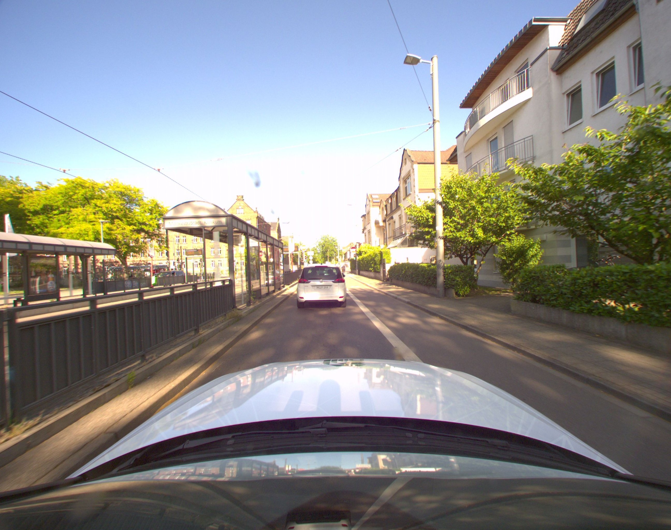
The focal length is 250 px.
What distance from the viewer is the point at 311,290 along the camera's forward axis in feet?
27.9

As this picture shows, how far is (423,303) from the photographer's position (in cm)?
909

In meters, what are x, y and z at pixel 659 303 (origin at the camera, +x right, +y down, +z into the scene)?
(4.71, 0.58, 3.70)

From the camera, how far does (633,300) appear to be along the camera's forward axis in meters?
3.91

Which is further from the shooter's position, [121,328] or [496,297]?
[496,297]

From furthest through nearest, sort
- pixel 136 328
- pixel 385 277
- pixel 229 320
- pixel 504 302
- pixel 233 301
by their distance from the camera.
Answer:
pixel 385 277
pixel 504 302
pixel 233 301
pixel 229 320
pixel 136 328

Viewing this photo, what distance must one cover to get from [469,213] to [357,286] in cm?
989

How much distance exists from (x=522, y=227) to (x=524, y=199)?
18.9 ft

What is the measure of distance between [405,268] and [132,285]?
1913 centimetres

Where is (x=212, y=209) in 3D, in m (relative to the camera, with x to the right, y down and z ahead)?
(-3.49, -1.46, 6.86)

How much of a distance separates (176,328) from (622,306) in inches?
307

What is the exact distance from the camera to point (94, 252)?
1330 centimetres

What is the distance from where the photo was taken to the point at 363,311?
27.2 ft

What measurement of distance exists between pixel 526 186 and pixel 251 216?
249 ft

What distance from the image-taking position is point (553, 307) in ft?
17.7

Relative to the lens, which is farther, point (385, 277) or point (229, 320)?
point (385, 277)

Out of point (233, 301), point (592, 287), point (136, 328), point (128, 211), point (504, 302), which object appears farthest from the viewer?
point (128, 211)

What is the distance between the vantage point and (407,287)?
47.1 ft

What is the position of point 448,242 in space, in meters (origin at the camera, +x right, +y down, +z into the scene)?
(4.86, -0.94, 11.29)

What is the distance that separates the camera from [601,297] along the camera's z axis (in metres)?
4.42

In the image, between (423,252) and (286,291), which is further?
(423,252)

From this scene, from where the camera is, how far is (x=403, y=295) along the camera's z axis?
11.4 m

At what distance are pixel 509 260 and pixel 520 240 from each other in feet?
5.54
